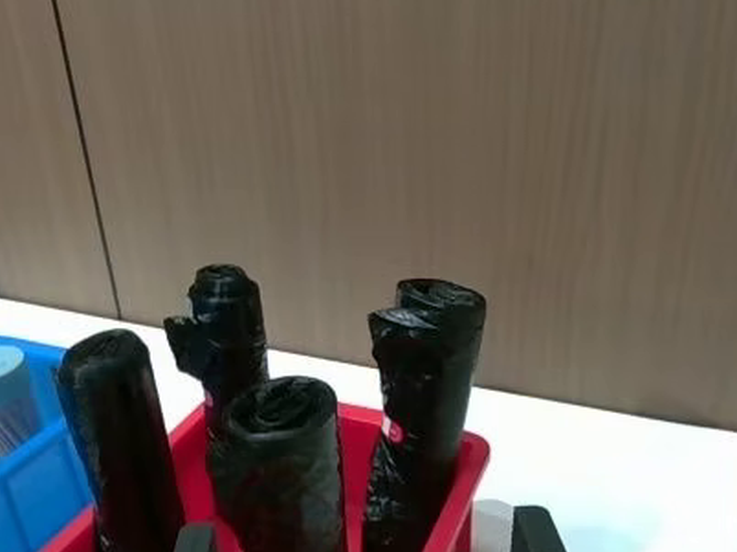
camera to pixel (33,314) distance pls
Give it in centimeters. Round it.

73 centimeters.

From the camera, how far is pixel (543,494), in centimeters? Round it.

46 centimeters.

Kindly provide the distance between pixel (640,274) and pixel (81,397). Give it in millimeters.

370 millimeters.

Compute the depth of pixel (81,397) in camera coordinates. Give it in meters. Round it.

0.30 meters.

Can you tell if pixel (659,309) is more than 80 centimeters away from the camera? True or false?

False.

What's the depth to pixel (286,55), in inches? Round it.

21 inches.

